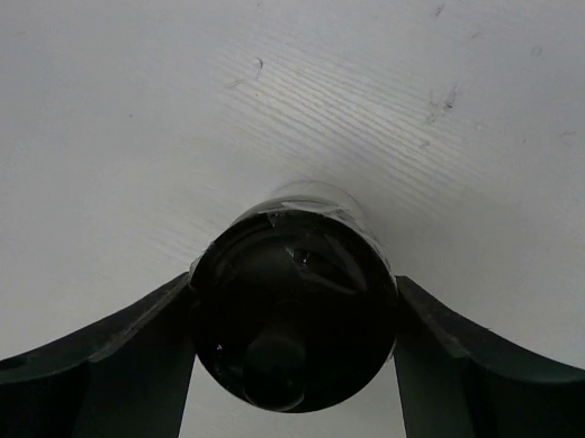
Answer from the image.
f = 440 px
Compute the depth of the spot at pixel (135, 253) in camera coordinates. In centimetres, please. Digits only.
24.6
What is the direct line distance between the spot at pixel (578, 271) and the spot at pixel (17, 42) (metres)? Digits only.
0.319
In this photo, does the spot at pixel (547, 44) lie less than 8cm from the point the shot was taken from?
Nope.
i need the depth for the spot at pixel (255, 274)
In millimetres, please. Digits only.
119
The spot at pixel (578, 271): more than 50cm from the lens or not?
Nope.
